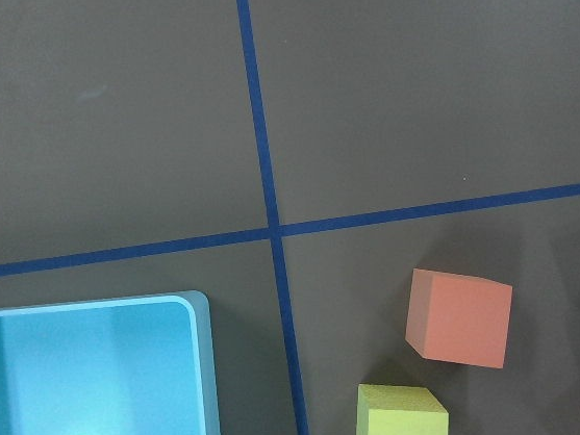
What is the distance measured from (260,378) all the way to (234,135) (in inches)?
9.48

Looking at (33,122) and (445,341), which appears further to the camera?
(33,122)

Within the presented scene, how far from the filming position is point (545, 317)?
1.555 feet

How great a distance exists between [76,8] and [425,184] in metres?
0.386

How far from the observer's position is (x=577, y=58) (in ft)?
1.558

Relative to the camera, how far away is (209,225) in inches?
18.74

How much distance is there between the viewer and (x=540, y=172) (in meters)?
0.474

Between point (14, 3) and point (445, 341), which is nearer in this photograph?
point (445, 341)

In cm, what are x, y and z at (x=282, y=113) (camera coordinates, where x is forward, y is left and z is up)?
(47.6, 0.7, 10.2)

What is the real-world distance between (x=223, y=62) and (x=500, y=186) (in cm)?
29.7

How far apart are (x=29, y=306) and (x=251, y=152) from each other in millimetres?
268

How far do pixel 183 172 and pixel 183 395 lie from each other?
220 mm

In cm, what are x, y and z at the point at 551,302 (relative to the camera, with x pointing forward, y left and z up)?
(47.4, -25.6, -8.3)

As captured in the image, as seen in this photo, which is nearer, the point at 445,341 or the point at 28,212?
the point at 445,341

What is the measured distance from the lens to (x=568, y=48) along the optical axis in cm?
47.5

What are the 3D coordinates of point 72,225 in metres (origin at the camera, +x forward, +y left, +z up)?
(0.477, 0.216, -0.008)

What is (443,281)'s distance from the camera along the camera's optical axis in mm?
412

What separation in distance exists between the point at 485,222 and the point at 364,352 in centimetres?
17.4

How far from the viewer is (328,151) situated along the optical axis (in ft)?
1.559

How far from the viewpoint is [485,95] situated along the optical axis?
1.559 feet

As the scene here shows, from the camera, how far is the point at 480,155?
475 millimetres
